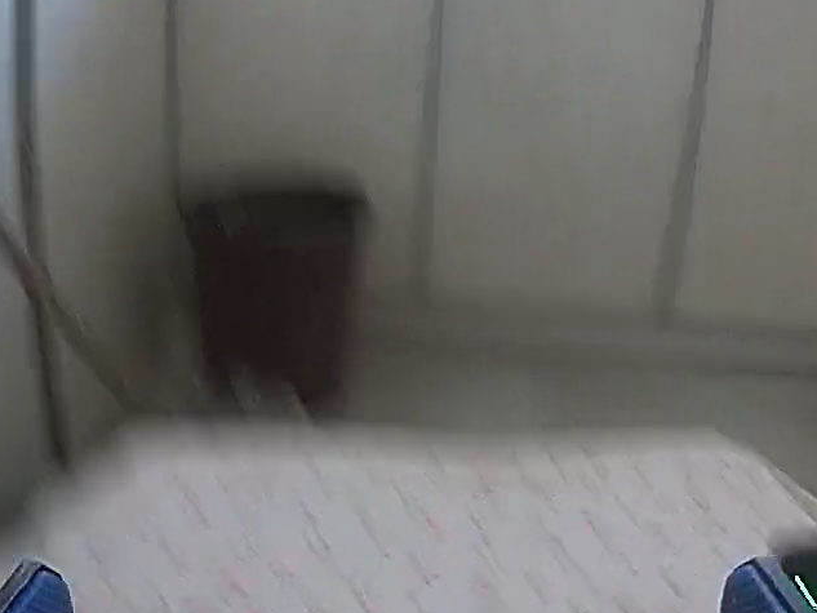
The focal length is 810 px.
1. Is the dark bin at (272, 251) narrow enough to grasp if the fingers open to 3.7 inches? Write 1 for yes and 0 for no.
0
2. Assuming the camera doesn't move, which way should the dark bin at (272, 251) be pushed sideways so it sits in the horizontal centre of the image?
right
